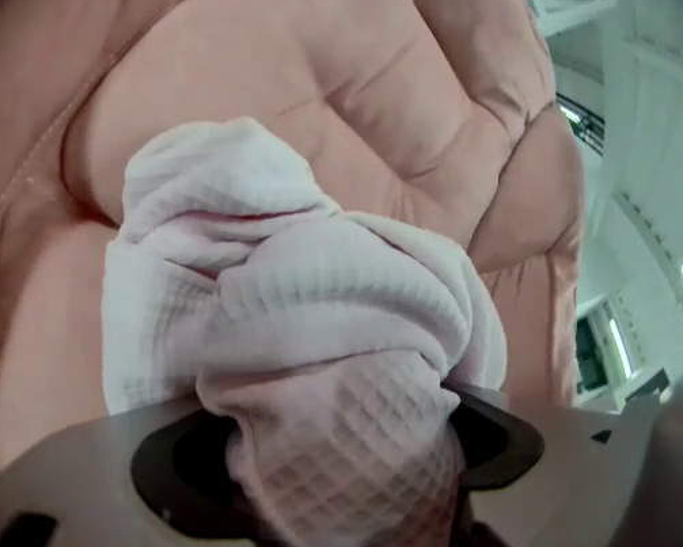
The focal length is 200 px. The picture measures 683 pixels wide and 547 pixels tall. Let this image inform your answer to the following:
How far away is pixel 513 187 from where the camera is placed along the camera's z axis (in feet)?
0.694

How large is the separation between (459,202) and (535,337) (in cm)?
17.6

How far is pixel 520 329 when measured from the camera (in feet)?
0.589

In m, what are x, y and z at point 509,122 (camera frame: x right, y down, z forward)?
(0.211, -0.197, 0.183)

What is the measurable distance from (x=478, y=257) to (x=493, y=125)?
164mm

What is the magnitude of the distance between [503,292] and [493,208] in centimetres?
10.7

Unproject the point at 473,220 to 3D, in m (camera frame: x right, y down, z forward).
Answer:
(0.156, -0.065, 0.215)

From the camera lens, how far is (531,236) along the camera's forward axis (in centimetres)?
20.5

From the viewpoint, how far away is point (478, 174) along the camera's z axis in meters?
0.195

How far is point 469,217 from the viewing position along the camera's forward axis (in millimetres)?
211

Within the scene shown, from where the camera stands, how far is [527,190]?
0.677ft

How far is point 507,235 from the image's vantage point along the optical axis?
21.5cm

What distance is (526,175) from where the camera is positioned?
8.17 inches

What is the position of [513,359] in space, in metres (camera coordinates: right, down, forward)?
(0.185, 0.090, 0.168)

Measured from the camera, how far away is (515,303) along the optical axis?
0.196 metres

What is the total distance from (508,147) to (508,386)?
0.978 ft
